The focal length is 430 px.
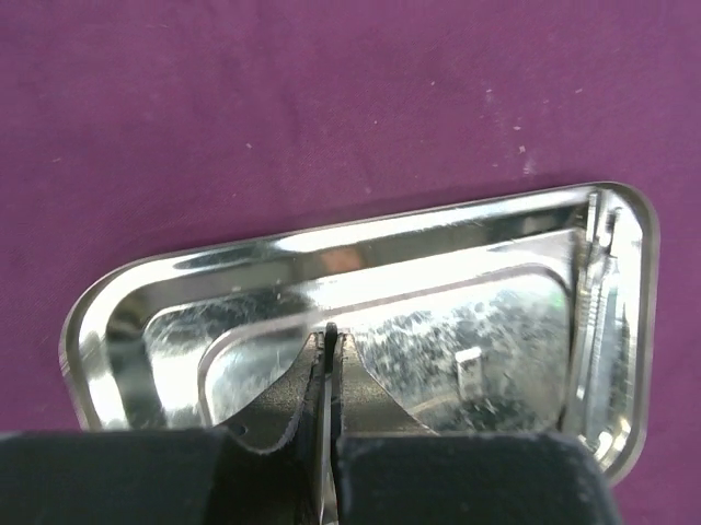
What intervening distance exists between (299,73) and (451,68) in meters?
0.059

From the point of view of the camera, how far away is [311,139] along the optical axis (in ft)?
0.515

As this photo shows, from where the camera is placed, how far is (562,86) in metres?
0.177

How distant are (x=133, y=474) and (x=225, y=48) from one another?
14.6 cm

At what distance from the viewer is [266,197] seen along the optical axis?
0.158m

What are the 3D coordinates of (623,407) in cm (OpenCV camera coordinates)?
(14.2, 7.6, 22.5)

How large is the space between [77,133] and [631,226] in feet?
0.756

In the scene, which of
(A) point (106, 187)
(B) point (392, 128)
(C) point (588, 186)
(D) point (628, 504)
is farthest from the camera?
(D) point (628, 504)

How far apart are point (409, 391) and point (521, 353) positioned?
0.058 metres

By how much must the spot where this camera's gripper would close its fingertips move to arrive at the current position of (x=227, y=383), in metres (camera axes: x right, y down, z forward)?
(-0.044, 0.022, 0.022)

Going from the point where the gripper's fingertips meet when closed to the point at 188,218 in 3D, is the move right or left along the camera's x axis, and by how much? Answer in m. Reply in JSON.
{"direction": "left", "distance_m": 0.052}

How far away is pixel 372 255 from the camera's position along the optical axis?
0.565ft

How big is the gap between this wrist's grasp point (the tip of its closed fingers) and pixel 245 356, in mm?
43

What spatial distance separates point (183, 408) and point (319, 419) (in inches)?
4.38

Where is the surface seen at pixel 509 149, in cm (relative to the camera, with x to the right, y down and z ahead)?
(6.4, -4.9, 17.8)

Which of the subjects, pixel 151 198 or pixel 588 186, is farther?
pixel 588 186

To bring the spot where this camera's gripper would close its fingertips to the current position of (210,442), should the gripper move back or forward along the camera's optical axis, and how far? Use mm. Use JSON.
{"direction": "back", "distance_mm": 115}

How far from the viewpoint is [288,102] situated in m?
0.152

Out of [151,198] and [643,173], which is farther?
[643,173]

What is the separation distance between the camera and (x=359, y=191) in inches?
6.54

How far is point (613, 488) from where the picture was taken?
242 millimetres

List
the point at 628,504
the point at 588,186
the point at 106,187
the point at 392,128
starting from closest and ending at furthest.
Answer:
1. the point at 106,187
2. the point at 392,128
3. the point at 588,186
4. the point at 628,504

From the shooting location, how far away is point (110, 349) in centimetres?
15.4

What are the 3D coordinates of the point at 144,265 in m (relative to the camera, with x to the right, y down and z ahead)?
(-0.075, 0.000, 0.150)

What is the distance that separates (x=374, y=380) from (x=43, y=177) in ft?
0.415

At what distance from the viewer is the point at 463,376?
198mm

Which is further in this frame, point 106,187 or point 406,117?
point 406,117
